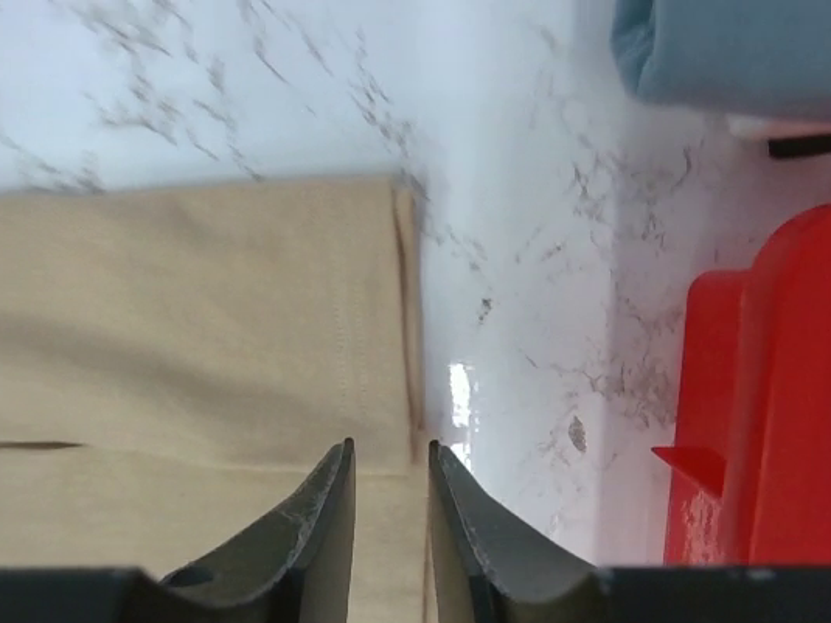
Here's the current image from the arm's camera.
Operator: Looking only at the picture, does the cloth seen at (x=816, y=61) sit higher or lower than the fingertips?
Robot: Higher.
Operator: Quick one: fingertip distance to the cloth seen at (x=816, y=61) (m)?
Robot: 0.136 metres.
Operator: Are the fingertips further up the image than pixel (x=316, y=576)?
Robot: Yes.
